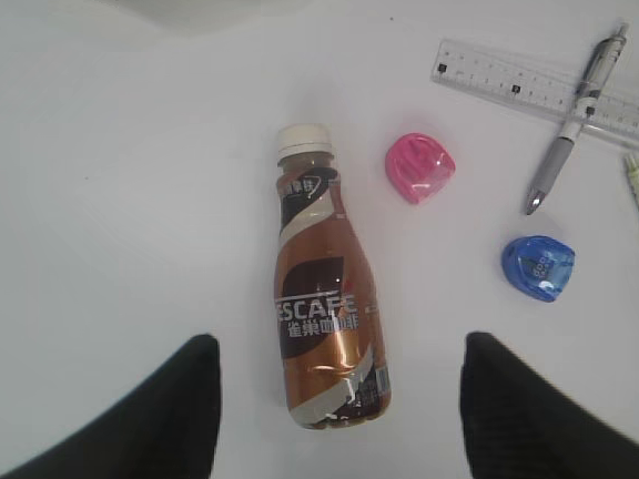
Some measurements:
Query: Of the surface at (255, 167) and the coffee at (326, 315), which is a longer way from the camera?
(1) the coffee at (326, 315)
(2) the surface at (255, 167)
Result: 2
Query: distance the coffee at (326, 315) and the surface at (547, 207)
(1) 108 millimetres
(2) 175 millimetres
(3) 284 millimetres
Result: 2
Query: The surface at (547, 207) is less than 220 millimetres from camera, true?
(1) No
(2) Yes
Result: 1
